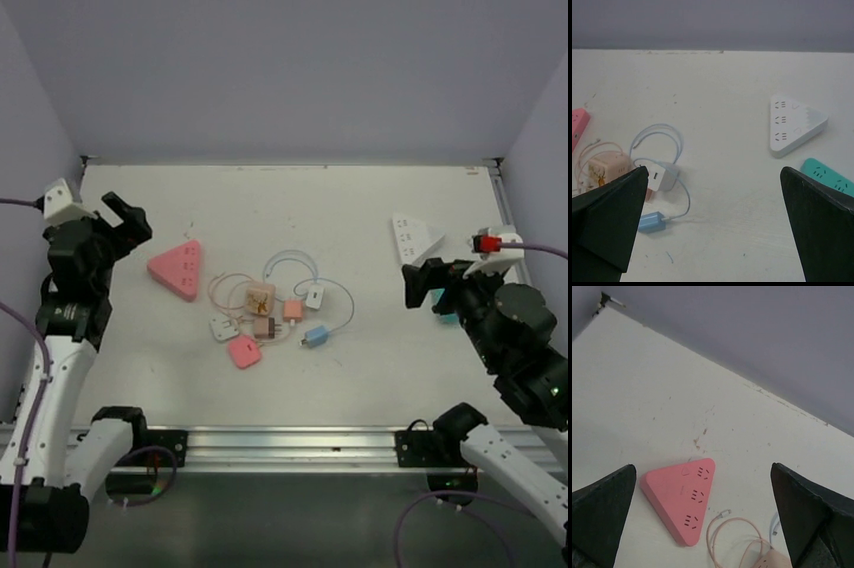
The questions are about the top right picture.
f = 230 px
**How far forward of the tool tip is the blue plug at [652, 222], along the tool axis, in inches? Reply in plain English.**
3.0 inches or so.

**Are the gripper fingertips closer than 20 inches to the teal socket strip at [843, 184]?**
yes

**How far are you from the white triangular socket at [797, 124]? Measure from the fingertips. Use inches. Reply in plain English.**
The white triangular socket at [797, 124] is 14.6 inches away.

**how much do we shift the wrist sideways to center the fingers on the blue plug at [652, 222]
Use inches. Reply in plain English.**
Roughly 4.5 inches left for the blue plug at [652, 222].

